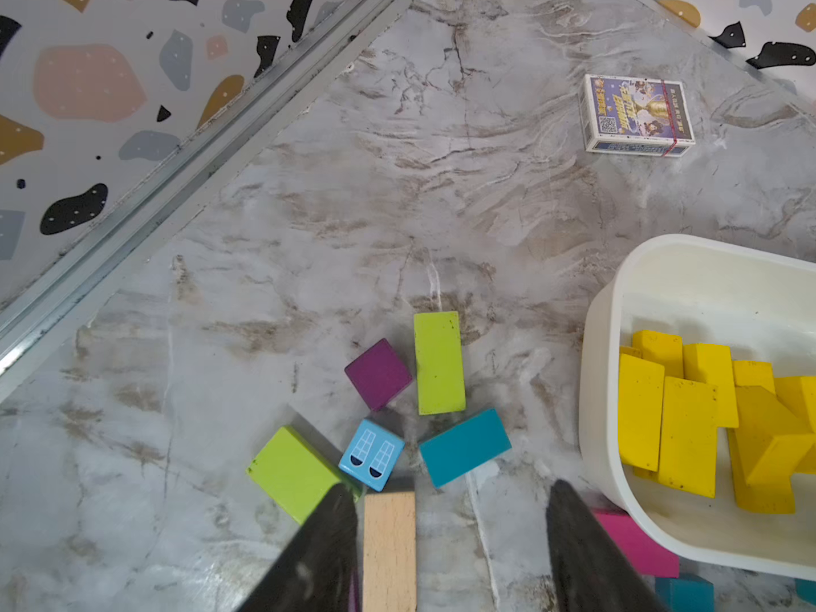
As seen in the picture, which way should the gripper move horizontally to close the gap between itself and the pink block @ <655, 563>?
right
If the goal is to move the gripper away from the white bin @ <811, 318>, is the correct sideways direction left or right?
left
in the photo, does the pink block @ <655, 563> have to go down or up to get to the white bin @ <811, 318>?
up
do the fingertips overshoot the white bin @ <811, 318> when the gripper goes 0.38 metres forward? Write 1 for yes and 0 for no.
1
